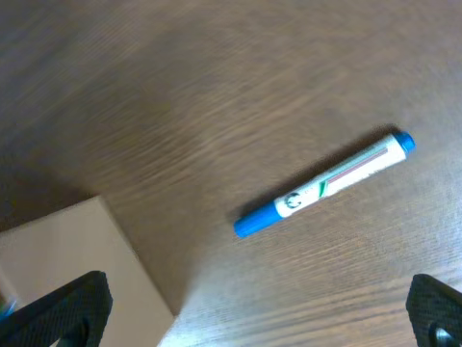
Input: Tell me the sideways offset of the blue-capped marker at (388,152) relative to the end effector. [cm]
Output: right: 8.2cm
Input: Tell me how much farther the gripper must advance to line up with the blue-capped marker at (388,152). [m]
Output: 0.117m
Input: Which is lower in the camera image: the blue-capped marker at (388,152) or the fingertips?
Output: the fingertips
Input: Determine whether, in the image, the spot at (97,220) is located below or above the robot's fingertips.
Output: above
